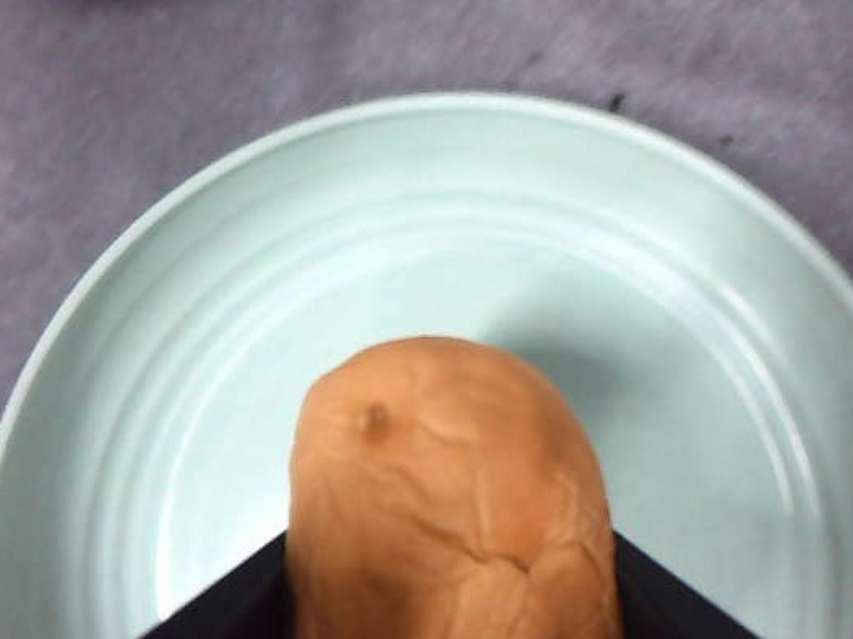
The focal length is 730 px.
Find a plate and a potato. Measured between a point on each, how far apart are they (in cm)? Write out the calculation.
Plate: pixel (743, 394), depth ~ 16.3 cm
Potato: pixel (458, 631), depth ~ 8.6 cm
Gap in the image plane ~ 7.0 cm
Depth gap = 16.3 - 8.6 = 7.7 cm
Distance = sqrt(gap in the image plane**2 + depth gap**2) = sqrt(7.0**2 + 7.7**2) = 10.4 cm
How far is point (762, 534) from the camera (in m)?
0.161
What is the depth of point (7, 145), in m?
0.202
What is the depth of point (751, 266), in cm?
15.8
